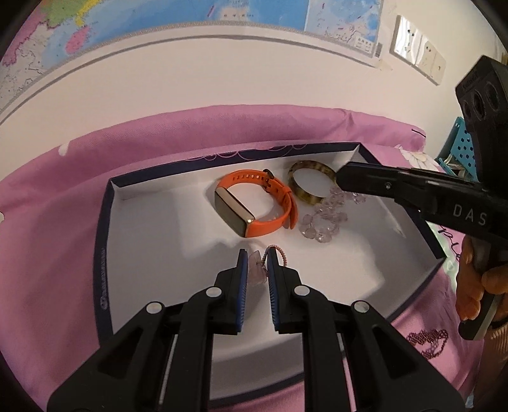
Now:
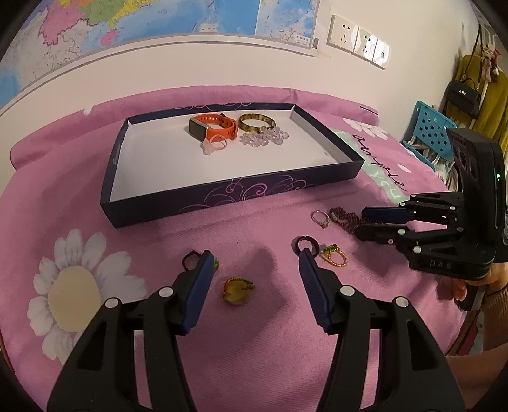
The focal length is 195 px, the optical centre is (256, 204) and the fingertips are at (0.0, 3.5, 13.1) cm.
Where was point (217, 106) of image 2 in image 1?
[256, 153]
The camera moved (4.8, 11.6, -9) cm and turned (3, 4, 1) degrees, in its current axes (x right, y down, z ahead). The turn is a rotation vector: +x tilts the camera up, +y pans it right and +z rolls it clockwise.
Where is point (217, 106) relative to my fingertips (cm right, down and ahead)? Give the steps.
Same point in image 1: (256, 153)
Lens distortion: too large to triangulate
Depth by eye ≈ 28.0 cm
Right of the camera ≈ -6.1 cm
Down from the camera ≈ -15.6 cm
From the fingertips = (right, down, depth) - fingertips = (-6.1, -15.6, 28.0) - (0.0, 3.5, 13.1) = (-6.1, -19.1, 14.9) cm
Between the fingers? no
